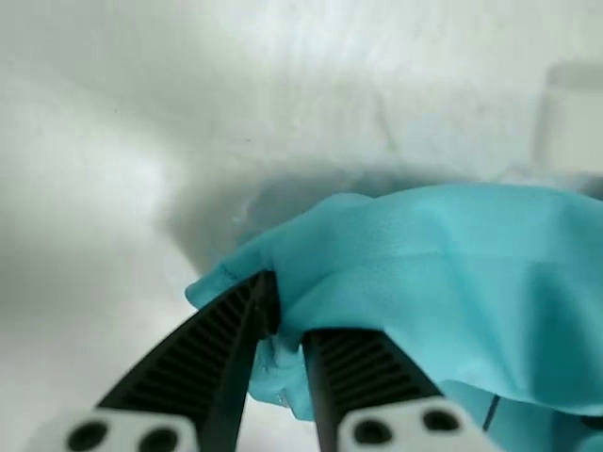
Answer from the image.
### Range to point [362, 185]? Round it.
About 16 centimetres.

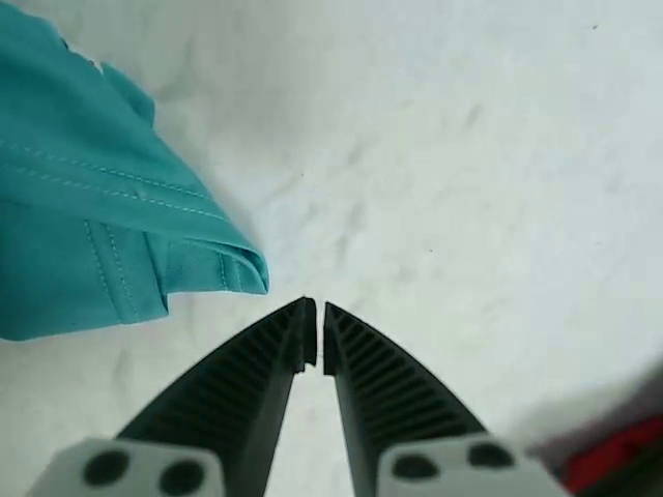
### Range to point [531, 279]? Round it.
About 19 centimetres.

